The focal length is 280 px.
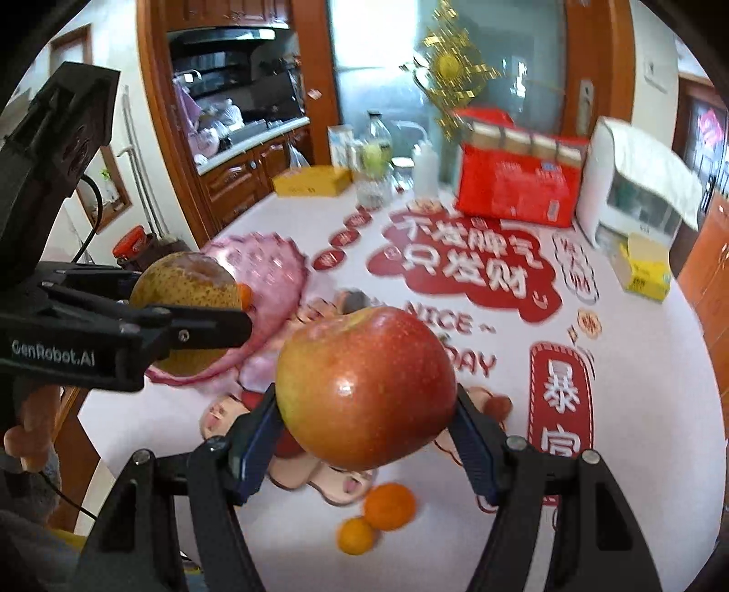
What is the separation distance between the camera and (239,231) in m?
0.56

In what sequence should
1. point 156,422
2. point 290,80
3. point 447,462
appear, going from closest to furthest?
point 447,462
point 156,422
point 290,80

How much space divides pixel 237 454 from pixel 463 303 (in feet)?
1.16

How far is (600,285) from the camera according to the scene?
1.238ft

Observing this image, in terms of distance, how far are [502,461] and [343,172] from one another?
0.69 metres

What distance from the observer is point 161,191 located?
3.369ft

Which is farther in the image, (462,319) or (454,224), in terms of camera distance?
(454,224)

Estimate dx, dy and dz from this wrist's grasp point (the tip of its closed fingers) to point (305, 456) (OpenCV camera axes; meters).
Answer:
(-0.061, 0.106, 0.117)

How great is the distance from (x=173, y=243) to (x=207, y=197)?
337mm

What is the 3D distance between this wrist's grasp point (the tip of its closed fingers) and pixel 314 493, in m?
0.17

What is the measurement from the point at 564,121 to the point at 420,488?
788mm

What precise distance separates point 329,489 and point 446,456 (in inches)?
4.60

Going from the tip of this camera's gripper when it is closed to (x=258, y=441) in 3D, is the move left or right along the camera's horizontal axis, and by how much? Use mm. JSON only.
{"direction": "left", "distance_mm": 36}

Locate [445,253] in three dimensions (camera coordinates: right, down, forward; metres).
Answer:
(0.134, -0.101, 0.448)

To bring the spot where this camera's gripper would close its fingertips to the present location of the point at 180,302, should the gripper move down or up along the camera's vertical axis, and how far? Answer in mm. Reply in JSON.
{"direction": "up", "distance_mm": 41}

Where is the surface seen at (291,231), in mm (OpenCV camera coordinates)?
(-150, -166, 533)

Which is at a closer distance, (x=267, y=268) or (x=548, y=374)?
(x=548, y=374)

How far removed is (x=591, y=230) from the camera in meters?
0.44

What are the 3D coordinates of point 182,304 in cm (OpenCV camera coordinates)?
(-8.1, -0.4, 10.4)

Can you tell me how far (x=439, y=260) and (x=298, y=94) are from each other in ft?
7.17

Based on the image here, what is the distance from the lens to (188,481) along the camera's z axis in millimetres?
54

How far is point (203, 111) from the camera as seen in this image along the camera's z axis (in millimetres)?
1233

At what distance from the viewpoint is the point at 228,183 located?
1290 millimetres

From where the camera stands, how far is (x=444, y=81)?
1.577ft

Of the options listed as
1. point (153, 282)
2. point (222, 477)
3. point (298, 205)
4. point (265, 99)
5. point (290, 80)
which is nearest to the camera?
point (222, 477)

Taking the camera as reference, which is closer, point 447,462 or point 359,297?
point 447,462

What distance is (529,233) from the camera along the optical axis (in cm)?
48.8
